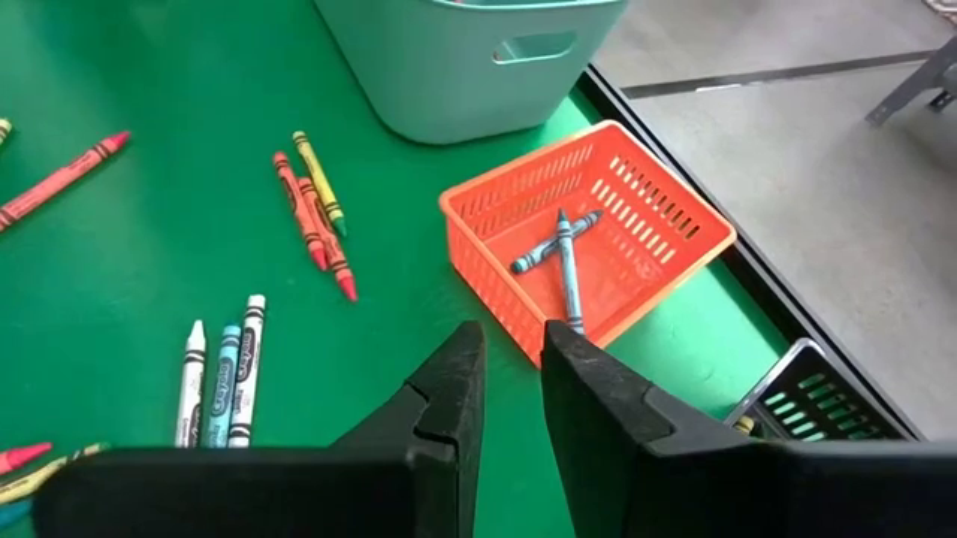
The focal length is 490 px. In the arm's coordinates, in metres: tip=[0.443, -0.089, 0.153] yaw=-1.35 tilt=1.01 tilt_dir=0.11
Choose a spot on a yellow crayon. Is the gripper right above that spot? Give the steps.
Yellow crayon: pixel (331, 203)
Spot straight below the gripper: (438, 491)
Error right in the image ~ -0.076 m
Error up in the image ~ 0.158 m
Image right, in the arm's axes = (cos(yaw), sin(yaw)) = (cos(-1.35), sin(-1.35)) = (0.219, -0.976)
Image up, in the arm's axes = (-sin(yaw), cos(yaw)) = (0.976, 0.219)
Move = error right * image right + error up * image up = -0.076 * (0.219, -0.976) + 0.158 * (0.976, 0.219) = (0.138, 0.109) m
Target = tip + move = (0.443, -0.089) + (0.138, 0.109) = (0.581, 0.020) m
Length of the move = sqrt(0.138**2 + 0.109**2) = 0.176 m
Lined up (within 0.02 m)? 0.176 >= 0.02, so no
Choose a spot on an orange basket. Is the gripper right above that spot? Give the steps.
Orange basket: pixel (660, 233)
Spot straight below the gripper: (438, 491)
Error right in the image ~ 0.140 m
Error up in the image ~ 0.163 m
Image right, in the arm's axes = (cos(yaw), sin(yaw)) = (cos(-1.35), sin(-1.35)) = (0.219, -0.976)
Image up, in the arm's axes = (-sin(yaw), cos(yaw)) = (0.976, 0.219)
Move = error right * image right + error up * image up = 0.140 * (0.219, -0.976) + 0.163 * (0.976, 0.219) = (0.190, -0.101) m
Target = tip + move = (0.443, -0.089) + (0.190, -0.101) = (0.633, -0.190) m
Length of the move = sqrt(0.190**2 + (-0.101)**2) = 0.215 m
Lined up (within 0.02 m)? 0.215 >= 0.02, so no
